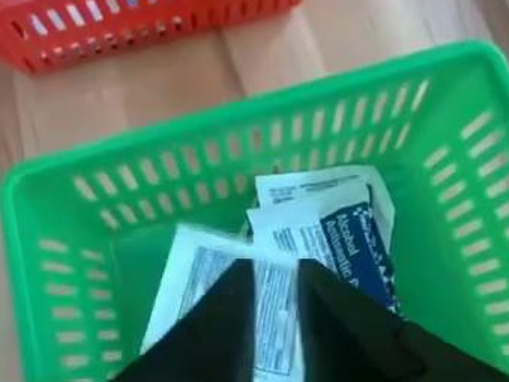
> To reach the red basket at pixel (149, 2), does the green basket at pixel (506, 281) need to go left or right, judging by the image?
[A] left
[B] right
[A]
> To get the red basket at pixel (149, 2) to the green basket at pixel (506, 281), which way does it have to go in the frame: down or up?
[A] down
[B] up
[A]
